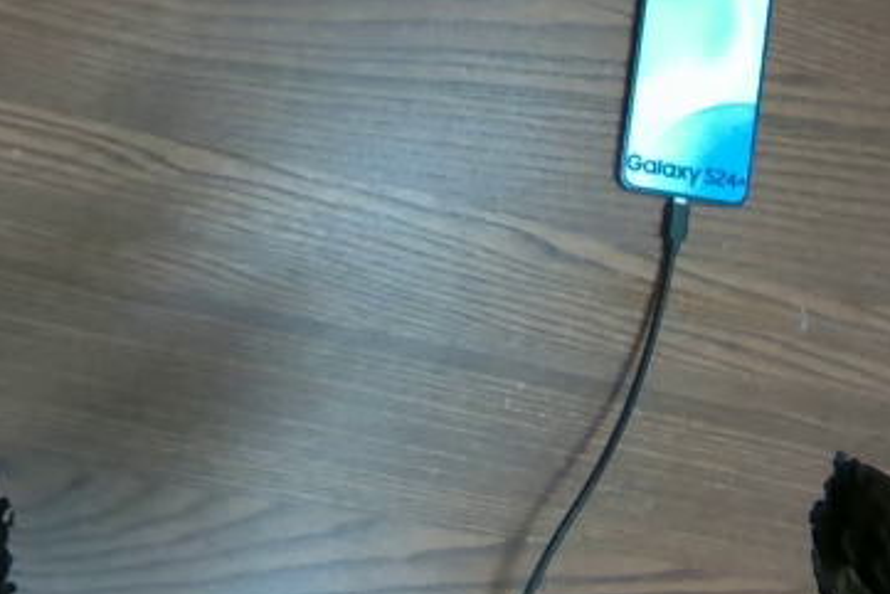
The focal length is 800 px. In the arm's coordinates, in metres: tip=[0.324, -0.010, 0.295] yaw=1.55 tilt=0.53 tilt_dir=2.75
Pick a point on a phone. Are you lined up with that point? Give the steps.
Phone: at (691, 124)
Where the gripper would land: (257, 316)
Error right in the image ~ 0.227 m
Error up in the image ~ 0.102 m
Image right, in the arm's axes = (cos(yaw), sin(yaw)) = (cos(1.55), sin(1.55)) = (0.021, 1.000)
Image up, in the arm's axes = (-sin(yaw), cos(yaw)) = (-1.000, 0.021)
Move = error right * image right + error up * image up = 0.227 * (0.021, 1.000) + 0.102 * (-1.000, 0.021) = (-0.097, 0.229) m
New position = tip + move = (0.324, -0.010) + (-0.097, 0.229) = (0.227, 0.219) m
Length of the move = sqrt((-0.097)**2 + 0.229**2) = 0.249 m
Lined up (within 0.02 m)? 0.249 >= 0.02, so no
